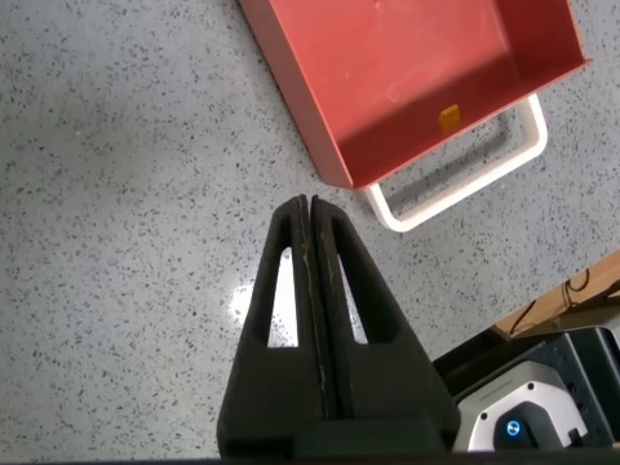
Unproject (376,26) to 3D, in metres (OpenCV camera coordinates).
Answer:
(0.050, -0.156, 0.320)

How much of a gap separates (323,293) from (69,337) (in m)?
0.27

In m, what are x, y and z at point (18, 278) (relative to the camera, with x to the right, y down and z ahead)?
(-0.201, 0.032, 0.270)

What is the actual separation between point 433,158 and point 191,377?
0.851 ft

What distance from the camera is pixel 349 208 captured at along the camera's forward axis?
33.4 cm

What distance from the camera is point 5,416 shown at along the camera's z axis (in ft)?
0.91

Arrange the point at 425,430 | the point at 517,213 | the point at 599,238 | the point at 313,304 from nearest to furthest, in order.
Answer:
the point at 425,430, the point at 313,304, the point at 517,213, the point at 599,238

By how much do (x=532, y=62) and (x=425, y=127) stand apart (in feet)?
0.32

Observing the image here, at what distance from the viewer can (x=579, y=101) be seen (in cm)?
38.2

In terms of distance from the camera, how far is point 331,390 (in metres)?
0.07

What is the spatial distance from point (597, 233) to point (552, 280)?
63 mm

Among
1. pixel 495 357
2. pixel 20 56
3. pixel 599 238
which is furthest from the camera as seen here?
pixel 495 357

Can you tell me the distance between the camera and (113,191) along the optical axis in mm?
281

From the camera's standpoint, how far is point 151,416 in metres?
0.31

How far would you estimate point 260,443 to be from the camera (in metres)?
0.07

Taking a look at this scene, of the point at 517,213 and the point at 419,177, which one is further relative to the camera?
the point at 517,213

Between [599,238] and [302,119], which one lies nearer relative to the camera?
[302,119]

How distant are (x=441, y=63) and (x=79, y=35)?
268 millimetres

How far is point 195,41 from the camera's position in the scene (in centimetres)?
28.5

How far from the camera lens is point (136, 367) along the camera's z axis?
0.987 feet

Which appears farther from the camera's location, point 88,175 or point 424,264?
point 424,264

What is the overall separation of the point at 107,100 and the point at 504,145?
0.32 m

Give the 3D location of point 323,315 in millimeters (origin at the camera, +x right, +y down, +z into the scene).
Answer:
(3, 17, 85)
